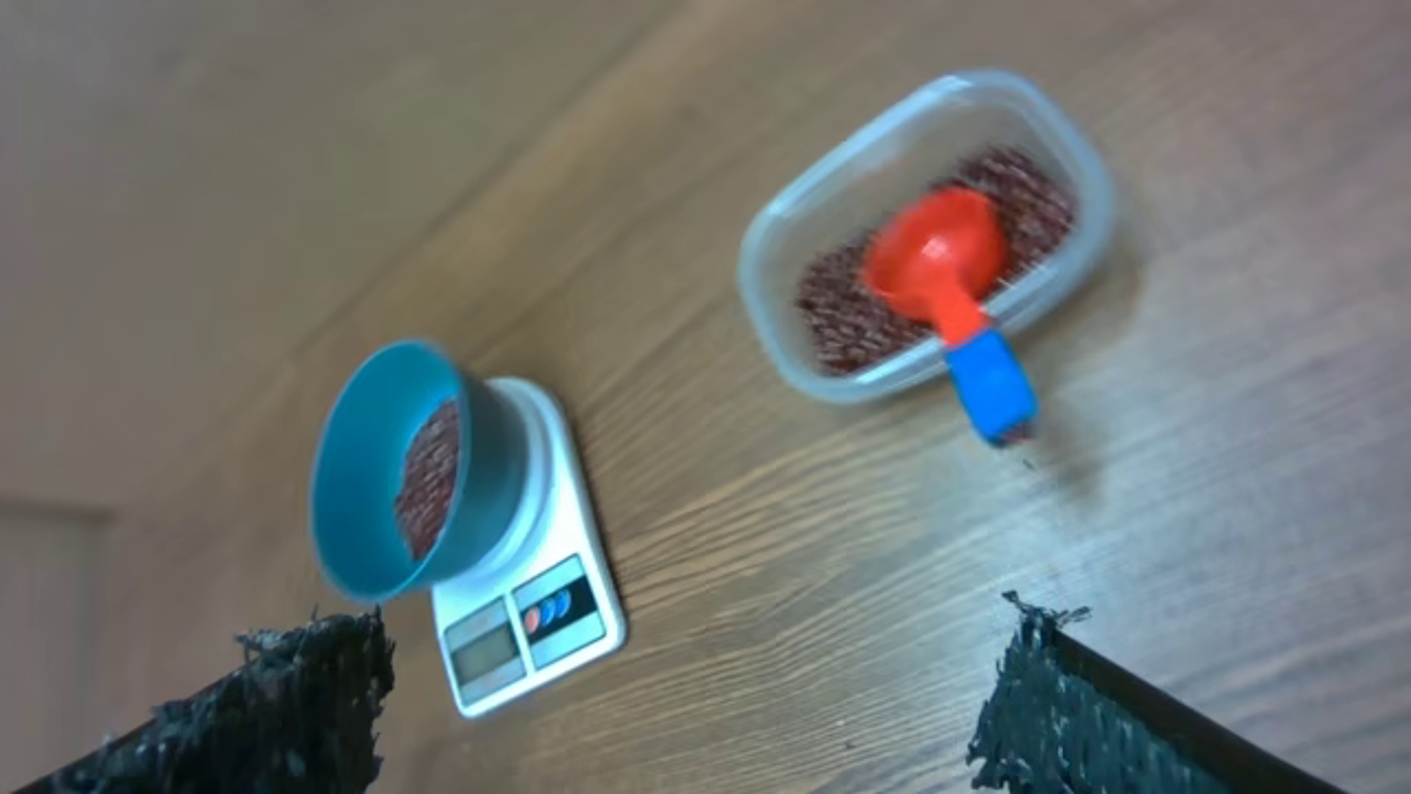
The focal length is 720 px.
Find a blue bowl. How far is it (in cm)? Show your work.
Location: (408, 378)
Edge pixels: (331, 581), (482, 382)
Size in the image = √((482 - 331)² + (581 - 382)²) = 250 px
Actual size ≈ 16.7 cm
Distance = focal length · actual size / size in the image = 720 · 16.7 / 250 = 48.1 cm
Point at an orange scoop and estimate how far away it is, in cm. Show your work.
Location: (933, 265)
Edge pixels: (908, 316), (987, 200)
Size in the image = √((987 - 908)² + (316 - 200)²) = 140 px
Actual size ≈ 6.3 cm
Distance = focal length · actual size / size in the image = 720 · 6.3 / 140 = 32.4 cm
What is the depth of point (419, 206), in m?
0.657
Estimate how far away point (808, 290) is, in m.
0.386
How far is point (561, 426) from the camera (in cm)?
49.2
